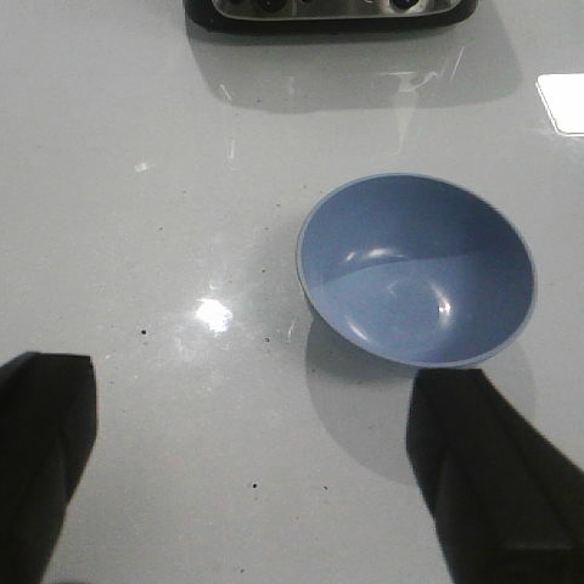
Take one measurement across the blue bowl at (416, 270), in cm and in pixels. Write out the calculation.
True size ≈ 13.2 cm
Opposite edges: (298, 238), (534, 303)
Size in the image = √((534 - 298)² + (303 - 238)²) = 245 px
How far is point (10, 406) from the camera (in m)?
0.092
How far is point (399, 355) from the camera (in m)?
0.362
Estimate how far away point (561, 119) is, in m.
0.492
